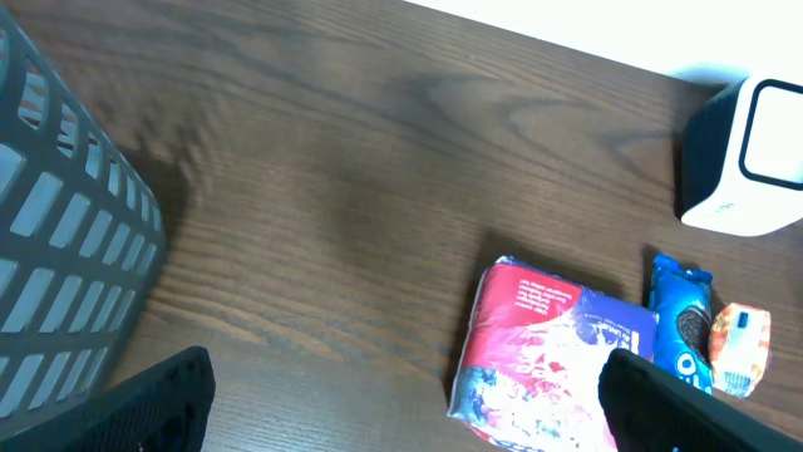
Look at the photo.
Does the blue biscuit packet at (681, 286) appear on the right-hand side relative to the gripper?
Yes.

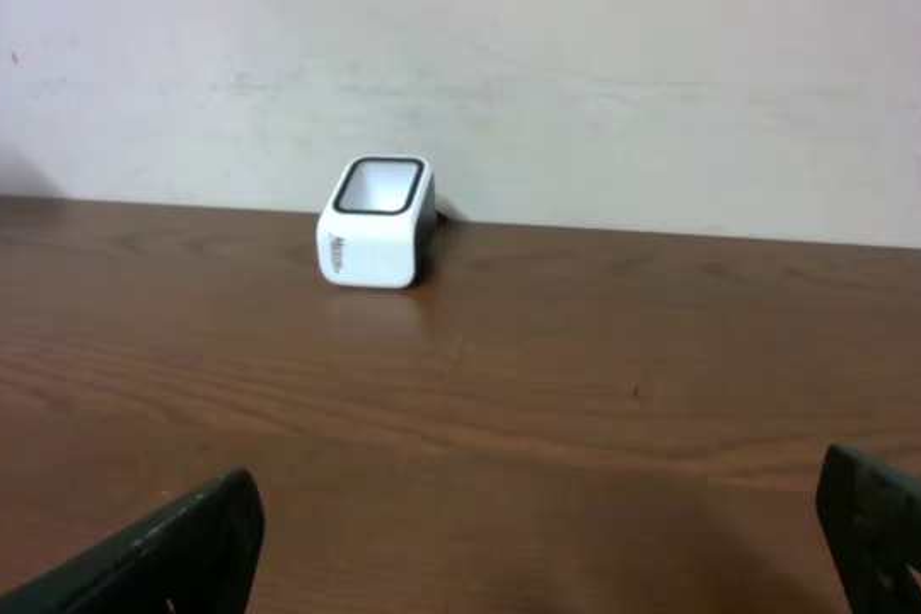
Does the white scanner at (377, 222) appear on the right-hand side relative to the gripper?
No.

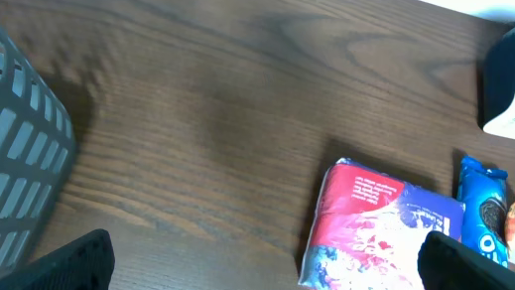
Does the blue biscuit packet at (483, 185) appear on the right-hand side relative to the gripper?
Yes.

